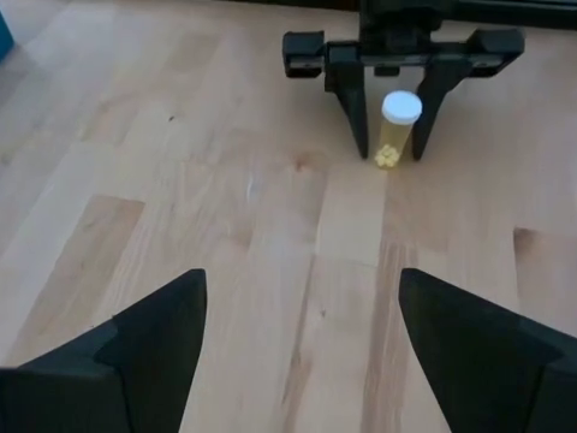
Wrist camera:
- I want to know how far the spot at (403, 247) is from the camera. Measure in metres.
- 0.287 m from the camera.
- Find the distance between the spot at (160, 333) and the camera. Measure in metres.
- Depth: 0.073 m.
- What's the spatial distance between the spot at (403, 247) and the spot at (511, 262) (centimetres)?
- Somewhere around 7.5 cm.
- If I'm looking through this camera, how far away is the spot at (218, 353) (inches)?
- It's 9.9 in away.
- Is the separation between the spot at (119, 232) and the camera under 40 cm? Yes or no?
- Yes.
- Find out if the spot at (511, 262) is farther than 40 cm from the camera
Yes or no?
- No.
